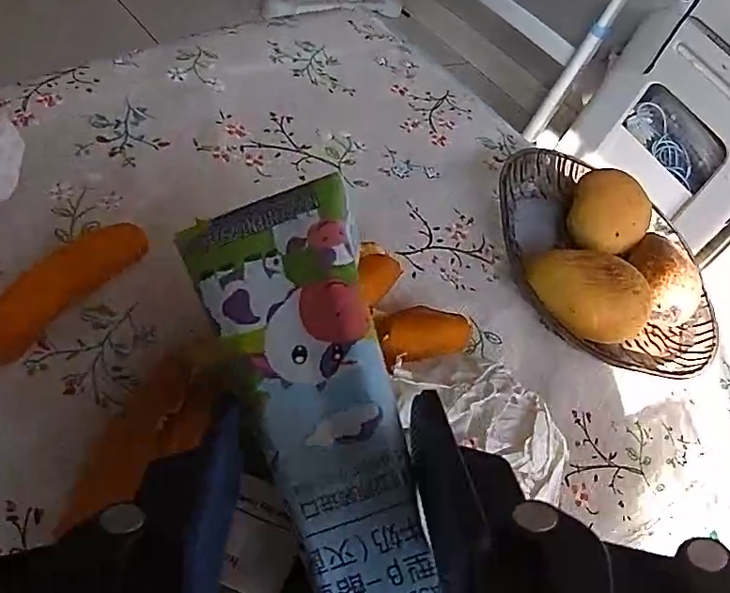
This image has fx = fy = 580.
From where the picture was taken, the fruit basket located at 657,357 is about 10.1 in away.
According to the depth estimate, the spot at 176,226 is 8.4 in from the camera.
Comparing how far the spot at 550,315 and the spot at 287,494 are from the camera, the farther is the spot at 550,315.
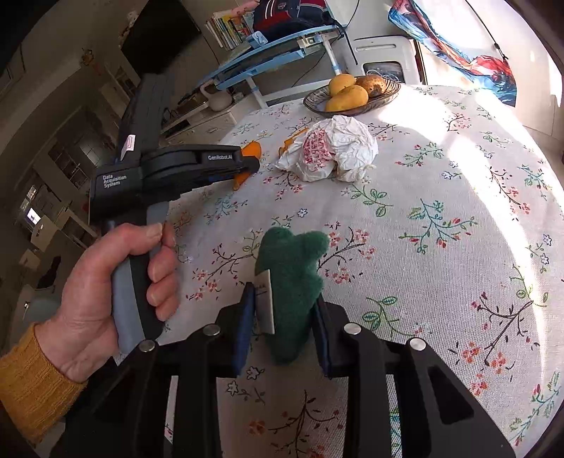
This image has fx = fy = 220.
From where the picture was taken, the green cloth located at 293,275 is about 4.1 in away.
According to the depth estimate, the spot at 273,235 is 4.7 in from the camera.
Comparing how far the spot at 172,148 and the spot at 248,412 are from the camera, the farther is the spot at 172,148.
